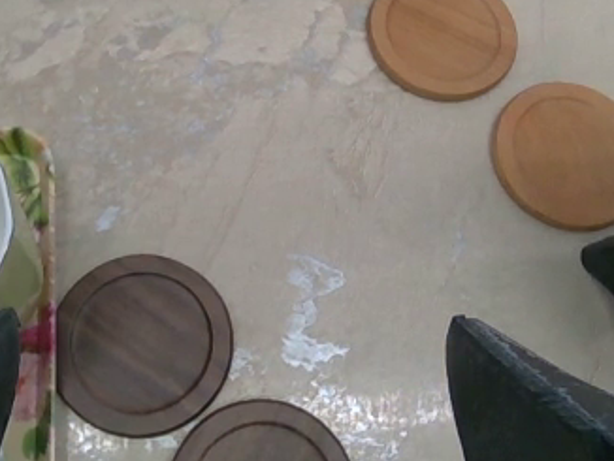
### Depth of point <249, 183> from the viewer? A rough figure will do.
It's 40 cm away.

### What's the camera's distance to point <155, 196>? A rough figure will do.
That's 39 cm.

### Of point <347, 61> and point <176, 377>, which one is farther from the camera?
It would be point <347, 61>.

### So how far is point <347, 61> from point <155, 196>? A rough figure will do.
About 14 cm apart.

